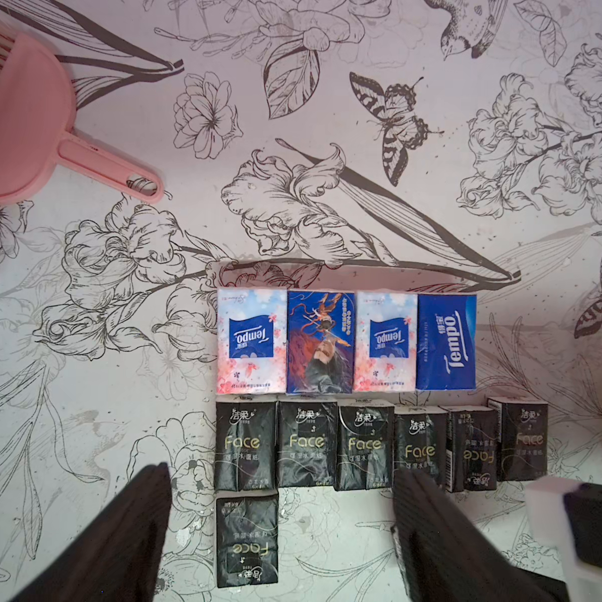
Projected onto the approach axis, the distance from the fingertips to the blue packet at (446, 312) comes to 172 millimetres.
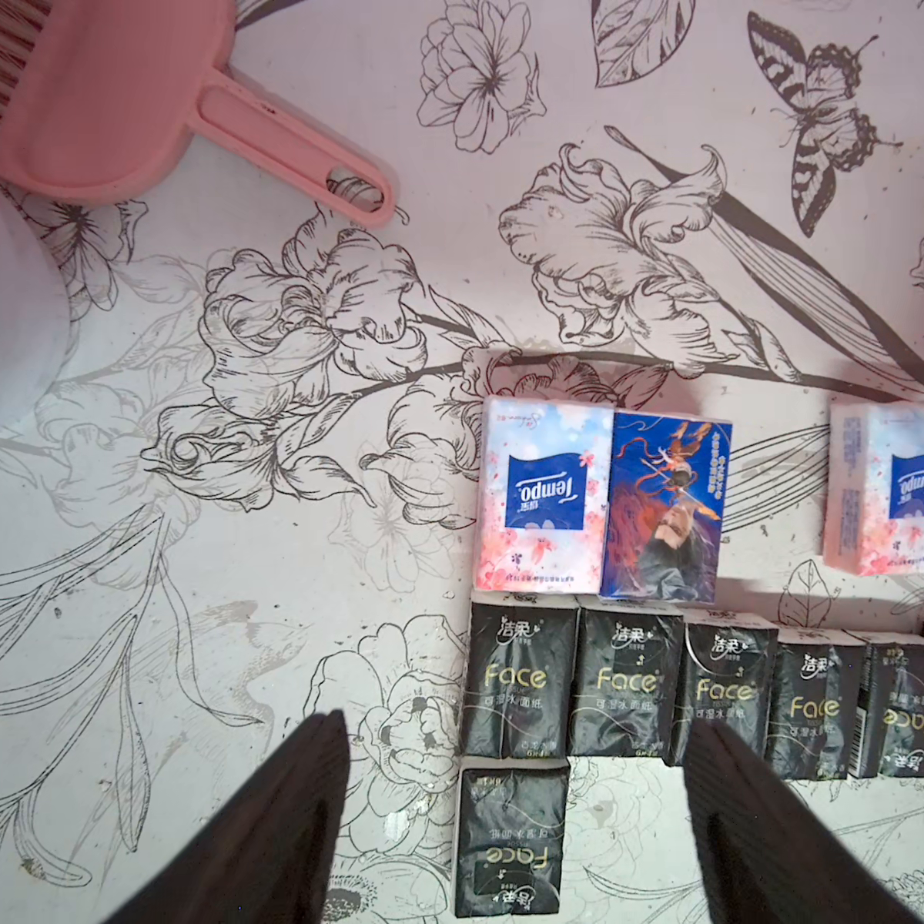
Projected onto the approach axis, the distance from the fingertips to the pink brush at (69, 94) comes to 165 millimetres.
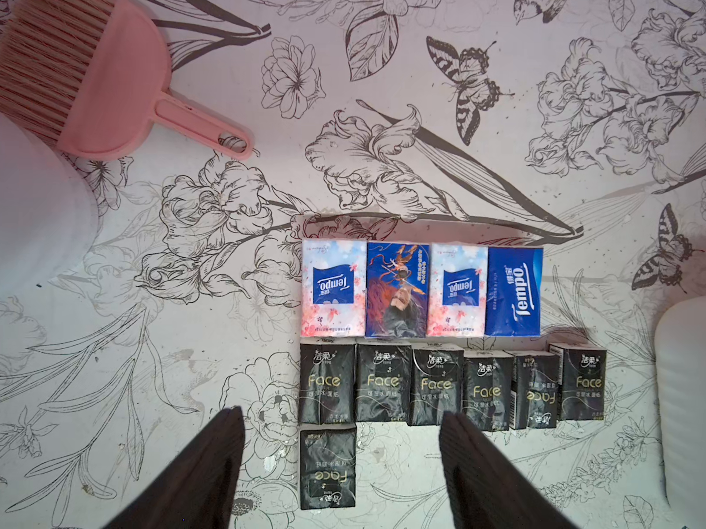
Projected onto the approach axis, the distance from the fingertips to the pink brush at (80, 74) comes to 206 millimetres.
